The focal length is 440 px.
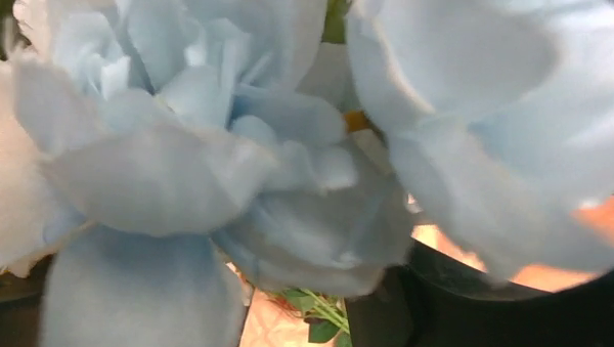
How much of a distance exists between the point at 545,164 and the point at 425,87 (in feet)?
0.07

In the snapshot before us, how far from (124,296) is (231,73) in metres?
0.04

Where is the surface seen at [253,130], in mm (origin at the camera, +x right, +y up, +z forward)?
(-10, 8, 78)

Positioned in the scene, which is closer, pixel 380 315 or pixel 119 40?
pixel 119 40

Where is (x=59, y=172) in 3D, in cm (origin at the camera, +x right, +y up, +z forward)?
(-4.0, 0.0, 6.7)

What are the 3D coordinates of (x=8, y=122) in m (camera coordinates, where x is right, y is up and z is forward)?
(-0.050, 0.008, 0.068)

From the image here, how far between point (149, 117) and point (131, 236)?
0.02m

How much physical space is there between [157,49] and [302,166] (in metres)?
0.03

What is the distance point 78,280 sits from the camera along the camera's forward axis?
6.6 centimetres

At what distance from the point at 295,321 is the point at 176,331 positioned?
0.40m

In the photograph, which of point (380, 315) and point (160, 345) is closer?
point (160, 345)

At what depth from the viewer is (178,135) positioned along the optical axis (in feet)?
0.22

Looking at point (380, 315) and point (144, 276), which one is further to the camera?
point (380, 315)

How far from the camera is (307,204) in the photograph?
7.8cm

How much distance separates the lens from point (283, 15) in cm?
7.6

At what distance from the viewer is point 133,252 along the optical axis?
0.07 meters

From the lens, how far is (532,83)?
0.240 ft

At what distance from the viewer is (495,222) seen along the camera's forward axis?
0.07 metres

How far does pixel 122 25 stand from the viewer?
7.4 cm

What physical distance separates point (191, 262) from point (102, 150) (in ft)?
0.08

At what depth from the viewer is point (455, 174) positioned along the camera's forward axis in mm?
75
